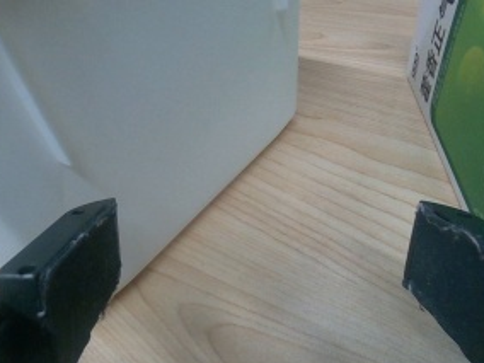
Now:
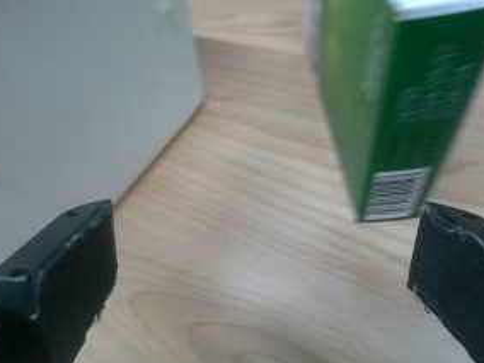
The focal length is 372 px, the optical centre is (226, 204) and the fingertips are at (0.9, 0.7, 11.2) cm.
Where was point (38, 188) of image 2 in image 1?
[123, 187]
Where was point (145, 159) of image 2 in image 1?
[230, 173]
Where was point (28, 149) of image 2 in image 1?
[121, 140]
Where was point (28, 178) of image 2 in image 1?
[115, 173]
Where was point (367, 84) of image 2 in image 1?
out of view
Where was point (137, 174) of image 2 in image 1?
[220, 189]
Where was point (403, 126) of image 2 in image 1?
out of view
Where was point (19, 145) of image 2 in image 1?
[114, 134]
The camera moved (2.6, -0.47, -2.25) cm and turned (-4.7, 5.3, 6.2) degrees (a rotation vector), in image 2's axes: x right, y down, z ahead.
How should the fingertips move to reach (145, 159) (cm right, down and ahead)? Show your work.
Same point in image 1: (230, 173)
Lens distortion: small
Corrected for the turn = (230, 173) rotated by (4.7, -5.3, -6.2) degrees = (190, 143)
Parallax in x = 190 - 145 = 45 px
Pixels from centre = 190 - 226 = -36 px
Depth = (focal length * move right - pixels from centre * move ahead) / parallax = (372 * 2.6 - (-36) * (-2.25)) / 45 = (967.2 - 81) / 45 = 886.2 / 45 = 19.7 cm
Right of the camera = (x - centre x) * depth / focal length = (145 - 226) * 19.7 / 372 = -4.3 cm
Down from the camera = (y - centre y) * depth / focal length = (159 - 204) * 19.7 / 372 = -2.4 cm
Offset = (right, down, depth) - fingertips = (-4.3, -2.4, 19.7) - (0.9, 0.7, 11.2) = (-5.2, -3.1, 8.5) cm
If I closed now, would that point be between the fingertips? no
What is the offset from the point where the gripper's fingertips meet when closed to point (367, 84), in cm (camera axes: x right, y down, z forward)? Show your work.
Same point in image 1: out of view, so can't triangulate
Depth by eye ~ 12.1 cm
Right of the camera = (x - centre x) * depth / focal length = (367 - 226) * 12.1 / 372 = 4.6 cm
Down from the camera = (y - centre y) * depth / focal length = (84 - 204) * 12.1 / 372 = -3.9 cm
Offset = (right, down, depth) - fingertips = (4.6, -3.9, 12.1) - (0.9, 0.7, 11.2) = (3.7, -4.6, 0.9) cm
If I closed now, would that point be between the fingertips? no
